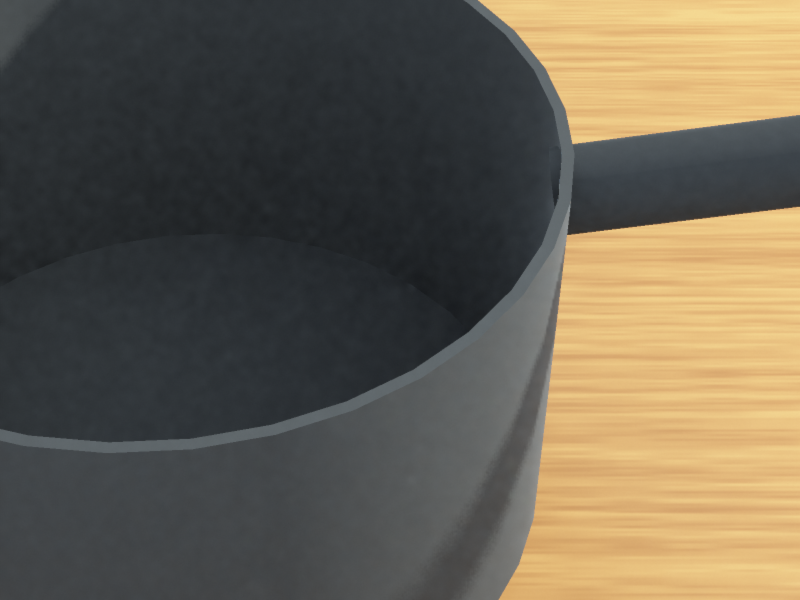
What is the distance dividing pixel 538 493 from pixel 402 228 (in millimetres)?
95

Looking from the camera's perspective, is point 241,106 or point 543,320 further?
point 241,106

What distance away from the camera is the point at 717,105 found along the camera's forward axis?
0.684 m

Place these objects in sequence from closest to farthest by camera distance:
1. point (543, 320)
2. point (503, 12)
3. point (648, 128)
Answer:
point (543, 320) → point (648, 128) → point (503, 12)

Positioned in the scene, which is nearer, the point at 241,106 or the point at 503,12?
the point at 241,106

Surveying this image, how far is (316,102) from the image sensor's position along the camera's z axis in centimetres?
58.7

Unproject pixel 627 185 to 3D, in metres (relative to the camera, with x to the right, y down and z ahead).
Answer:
(0.054, -0.027, 0.478)

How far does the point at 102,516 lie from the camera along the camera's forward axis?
16.78 inches

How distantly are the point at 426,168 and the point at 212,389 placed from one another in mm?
89

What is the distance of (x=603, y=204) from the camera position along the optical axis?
0.480 metres

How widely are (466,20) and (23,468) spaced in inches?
7.29

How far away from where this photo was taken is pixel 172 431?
1.859 ft

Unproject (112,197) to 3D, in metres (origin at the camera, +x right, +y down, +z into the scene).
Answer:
(-0.088, -0.031, 0.613)

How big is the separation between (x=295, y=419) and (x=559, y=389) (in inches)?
7.10

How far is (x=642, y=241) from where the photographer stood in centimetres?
63.3

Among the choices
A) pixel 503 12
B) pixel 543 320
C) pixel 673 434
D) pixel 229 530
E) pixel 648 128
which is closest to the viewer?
pixel 229 530

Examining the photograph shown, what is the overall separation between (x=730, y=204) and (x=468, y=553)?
10.6 centimetres

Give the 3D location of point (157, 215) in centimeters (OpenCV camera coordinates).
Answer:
(-7.5, -2.6, 62.1)

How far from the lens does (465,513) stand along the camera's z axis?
47.7 centimetres

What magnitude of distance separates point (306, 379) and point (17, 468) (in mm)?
172

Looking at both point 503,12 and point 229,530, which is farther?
point 503,12

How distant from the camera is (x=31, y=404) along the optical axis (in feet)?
1.884

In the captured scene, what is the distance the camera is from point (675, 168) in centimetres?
47.6
